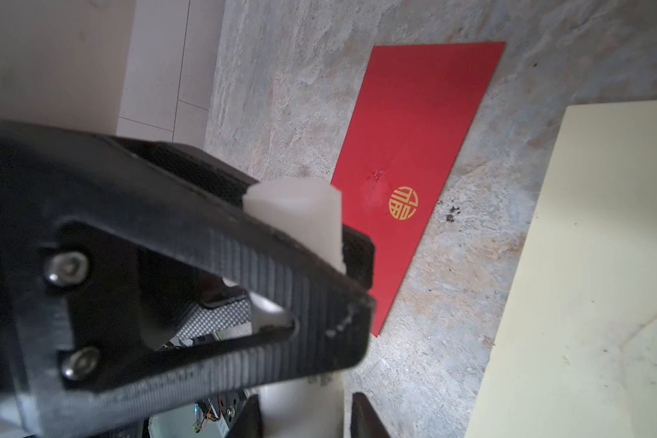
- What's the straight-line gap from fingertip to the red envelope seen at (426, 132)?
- roughly 20.9cm
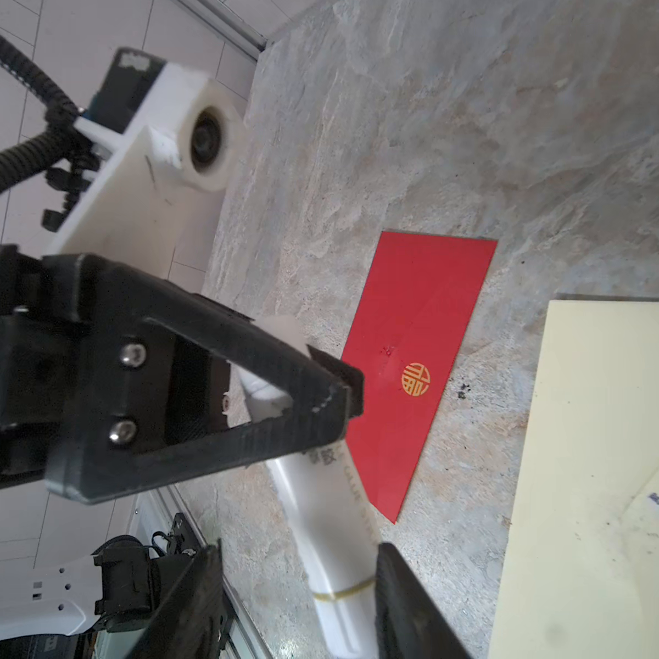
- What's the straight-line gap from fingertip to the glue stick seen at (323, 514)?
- roughly 1.6cm
